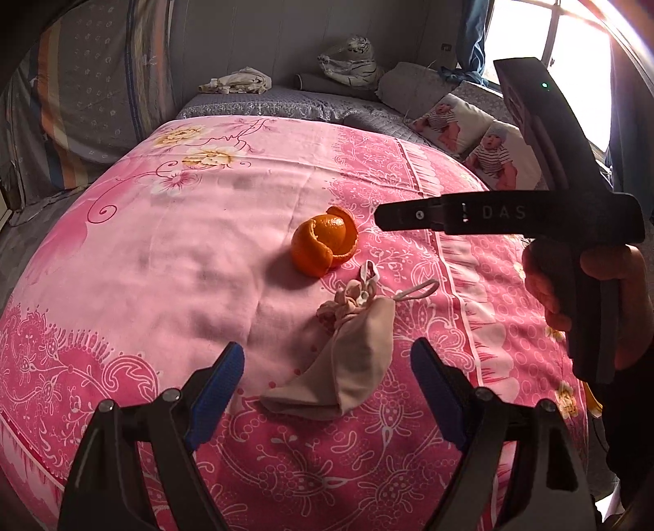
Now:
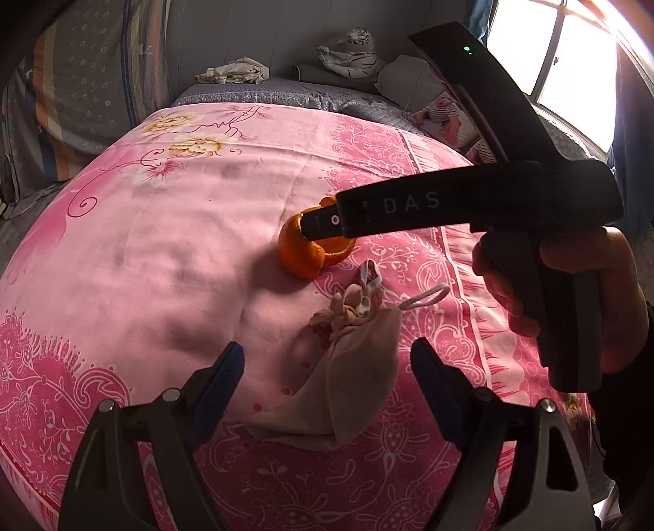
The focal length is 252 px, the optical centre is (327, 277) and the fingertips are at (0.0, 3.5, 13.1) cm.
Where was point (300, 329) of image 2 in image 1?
[309, 318]
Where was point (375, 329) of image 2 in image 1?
[371, 315]
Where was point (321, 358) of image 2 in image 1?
[326, 343]
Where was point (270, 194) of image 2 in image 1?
[279, 203]
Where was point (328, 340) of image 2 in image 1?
[332, 328]
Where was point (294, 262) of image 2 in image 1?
[306, 263]
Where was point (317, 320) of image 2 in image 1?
[323, 311]
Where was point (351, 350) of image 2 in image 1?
[351, 333]
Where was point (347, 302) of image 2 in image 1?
[348, 295]
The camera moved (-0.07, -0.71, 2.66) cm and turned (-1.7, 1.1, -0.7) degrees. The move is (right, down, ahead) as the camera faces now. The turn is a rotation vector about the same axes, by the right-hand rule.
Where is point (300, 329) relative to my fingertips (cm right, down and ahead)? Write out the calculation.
Match in image 1: (309, 318)
Lens distortion: small
With the camera's turn undone = (309, 318) rotated by (1.7, -1.1, 0.7) degrees = (304, 310)
Shift in y = 310 - 329 = -19 px
Pixels from centre = 310 - 277 = 33 px
Depth = (focal length * move down - pixels from centre * move ahead) / shift = (252 * (-0.71) - 33 * 2.66) / (-19) = (-178.92 - 87.78) / (-19) = -266.7 / (-19) = 14.0 cm
Right of the camera = (x - centre x) * depth / focal length = (300 - 327) * 14.0 / 252 = -1.5 cm
Down from the camera = (y - centre y) * depth / focal length = (329 - 277) * 14.0 / 252 = 2.9 cm
Offset = (right, down, depth) - fingertips = (-1.5, 2.9, 14.0) - (0.0, 3.5, 13.1) = (-1.5, -0.6, 0.9) cm
If I closed now, would that point be between the fingertips? maybe
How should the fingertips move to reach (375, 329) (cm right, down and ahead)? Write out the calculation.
Match in image 1: (371, 315)
Lens distortion: small
With the camera's turn undone = (371, 315) rotated by (1.7, -1.1, 0.7) degrees = (365, 308)
Shift in y = 308 - 329 = -21 px
Pixels from centre = 308 - 277 = 31 px
Depth = (focal length * move down - pixels from centre * move ahead) / shift = (252 * (-0.71) - 31 * 2.66) / (-21) = (-178.92 - 82.46) / (-21) = -261.38 / (-21) = 12.4 cm
Right of the camera = (x - centre x) * depth / focal length = (375 - 327) * 12.4 / 252 = 2.4 cm
Down from the camera = (y - centre y) * depth / focal length = (329 - 277) * 12.4 / 252 = 2.6 cm
Offset = (right, down, depth) - fingertips = (2.4, 2.6, 12.4) - (0.0, 3.5, 13.1) = (2.4, -0.9, -0.7) cm
If I closed now, would that point be between the fingertips? maybe
